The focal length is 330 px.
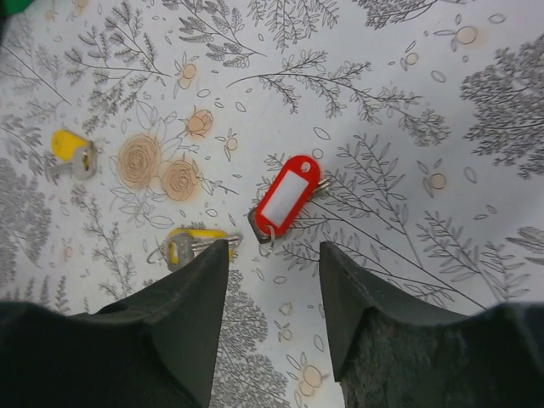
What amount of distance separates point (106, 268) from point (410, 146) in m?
0.214

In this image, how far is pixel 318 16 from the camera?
190 millimetres

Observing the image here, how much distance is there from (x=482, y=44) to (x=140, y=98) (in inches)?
8.32

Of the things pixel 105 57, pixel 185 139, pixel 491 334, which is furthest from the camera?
pixel 105 57

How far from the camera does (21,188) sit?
28.3cm

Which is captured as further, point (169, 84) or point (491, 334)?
point (169, 84)

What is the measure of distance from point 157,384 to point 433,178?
145 millimetres

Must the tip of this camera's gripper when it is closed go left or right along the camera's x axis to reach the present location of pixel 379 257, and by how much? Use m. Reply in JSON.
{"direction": "right", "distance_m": 0.053}

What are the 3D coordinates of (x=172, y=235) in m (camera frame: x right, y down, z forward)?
(-0.064, 0.017, 0.209)

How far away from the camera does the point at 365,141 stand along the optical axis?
0.568 ft

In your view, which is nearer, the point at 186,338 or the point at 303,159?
the point at 186,338

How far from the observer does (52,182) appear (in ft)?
0.877

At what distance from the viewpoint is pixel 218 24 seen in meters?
0.216

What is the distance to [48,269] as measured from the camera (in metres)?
0.261

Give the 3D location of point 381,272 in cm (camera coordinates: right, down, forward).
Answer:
(5.3, 3.2, 16.5)

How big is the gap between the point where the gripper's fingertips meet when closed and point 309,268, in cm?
3.8

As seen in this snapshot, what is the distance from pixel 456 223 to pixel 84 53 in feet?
0.967

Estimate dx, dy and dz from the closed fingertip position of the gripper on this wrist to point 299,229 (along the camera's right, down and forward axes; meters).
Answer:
(0.014, -0.007, 0.034)

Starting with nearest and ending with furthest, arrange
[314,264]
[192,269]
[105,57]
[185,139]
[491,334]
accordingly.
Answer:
[491,334] → [192,269] → [314,264] → [185,139] → [105,57]

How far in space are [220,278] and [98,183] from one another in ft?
0.555

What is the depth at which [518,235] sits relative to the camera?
0.144m

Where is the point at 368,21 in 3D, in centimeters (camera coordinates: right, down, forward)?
(5.0, -10.1, 17.8)

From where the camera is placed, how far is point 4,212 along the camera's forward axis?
11.39 inches

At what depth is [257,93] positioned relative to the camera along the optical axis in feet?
0.659

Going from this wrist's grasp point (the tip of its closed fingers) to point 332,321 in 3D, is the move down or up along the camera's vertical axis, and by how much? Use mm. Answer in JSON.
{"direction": "down", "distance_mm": 21}

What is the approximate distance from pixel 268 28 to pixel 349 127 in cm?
8.3

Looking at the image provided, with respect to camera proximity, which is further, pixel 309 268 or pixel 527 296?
pixel 309 268
